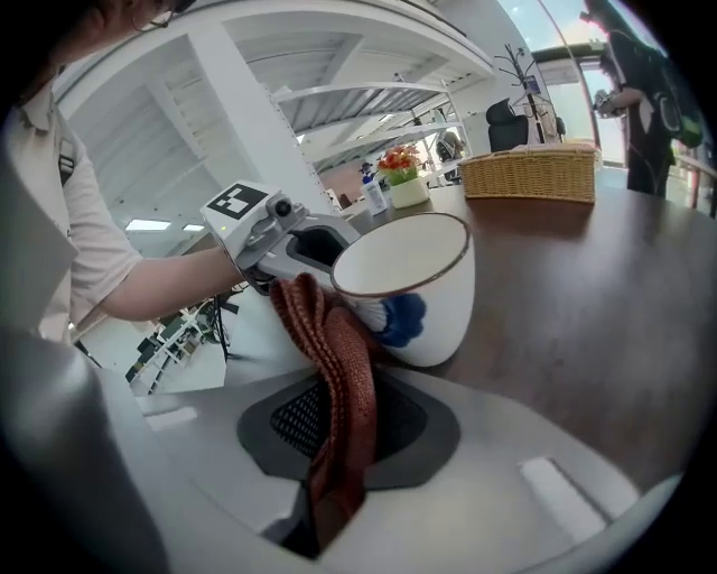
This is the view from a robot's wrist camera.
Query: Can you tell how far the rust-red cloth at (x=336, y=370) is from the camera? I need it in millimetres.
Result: ~85mm
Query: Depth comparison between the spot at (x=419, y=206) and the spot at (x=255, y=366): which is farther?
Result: the spot at (x=419, y=206)
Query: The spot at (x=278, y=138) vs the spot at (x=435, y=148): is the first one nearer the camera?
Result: yes
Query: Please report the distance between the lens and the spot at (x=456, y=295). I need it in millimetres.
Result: ~66mm
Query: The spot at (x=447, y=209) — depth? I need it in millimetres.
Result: ~368mm
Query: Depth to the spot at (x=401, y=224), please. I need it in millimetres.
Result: ~102mm
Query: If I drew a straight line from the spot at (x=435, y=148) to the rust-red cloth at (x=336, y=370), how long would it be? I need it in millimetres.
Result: ~3314mm
